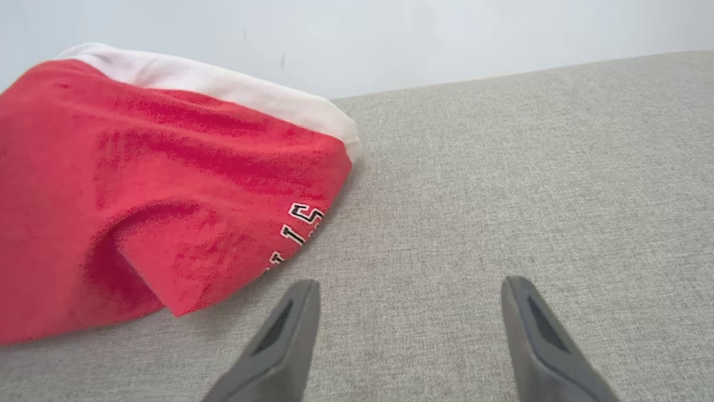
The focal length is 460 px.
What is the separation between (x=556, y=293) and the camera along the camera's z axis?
0.569 ft

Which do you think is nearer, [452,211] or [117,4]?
[452,211]

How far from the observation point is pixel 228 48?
0.605 metres

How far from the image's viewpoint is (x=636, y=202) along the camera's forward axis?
0.690 ft

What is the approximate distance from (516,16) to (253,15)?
0.302m

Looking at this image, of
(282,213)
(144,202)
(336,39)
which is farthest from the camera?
(336,39)

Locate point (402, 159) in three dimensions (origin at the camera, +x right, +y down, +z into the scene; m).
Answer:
(0.028, -0.025, 0.288)

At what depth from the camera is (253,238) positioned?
0.195m

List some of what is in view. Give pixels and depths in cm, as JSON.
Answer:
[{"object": "garment", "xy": [110, 190], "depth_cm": 18.0}]

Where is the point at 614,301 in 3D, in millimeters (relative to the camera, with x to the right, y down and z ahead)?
(101, 38, 165)

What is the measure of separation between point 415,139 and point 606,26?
380 millimetres

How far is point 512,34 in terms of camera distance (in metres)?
0.556

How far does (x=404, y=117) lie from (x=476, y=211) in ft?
0.457

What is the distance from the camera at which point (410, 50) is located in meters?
0.580

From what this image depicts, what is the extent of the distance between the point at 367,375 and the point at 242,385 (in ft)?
0.293

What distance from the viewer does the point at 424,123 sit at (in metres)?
0.330

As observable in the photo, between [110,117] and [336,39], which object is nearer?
[110,117]

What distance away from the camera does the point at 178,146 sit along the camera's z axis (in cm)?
19.7
